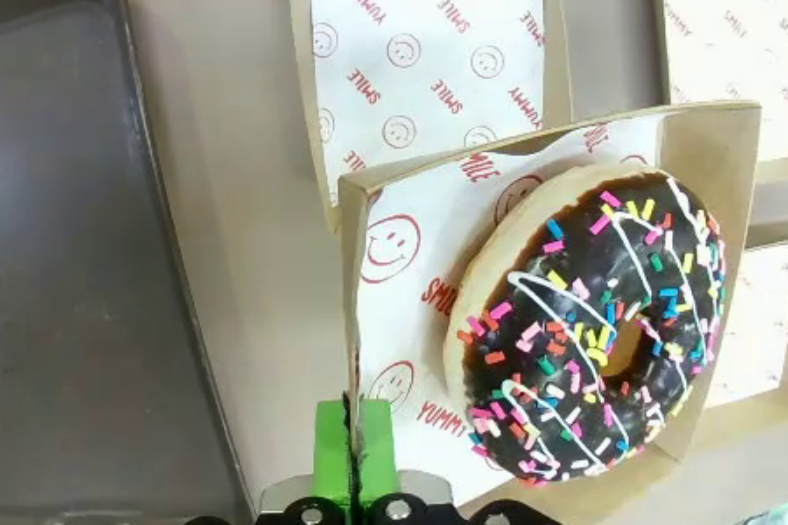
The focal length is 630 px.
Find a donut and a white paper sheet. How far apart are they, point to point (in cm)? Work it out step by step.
Donut: pixel (608, 252), depth ~ 14.0 cm
White paper sheet: pixel (426, 46), depth ~ 32.3 cm
Offset in the image plane ~ 10.9 cm
Depth offset = 32.3 - 14.0 = 18.3 cm
Straight-line distance = sqrt(offset in the image plane**2 + depth offset**2) = sqrt(10.9**2 + 18.3**2) = 21.3 cm
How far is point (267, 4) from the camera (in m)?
0.314
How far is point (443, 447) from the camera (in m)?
0.167
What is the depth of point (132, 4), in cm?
31.1
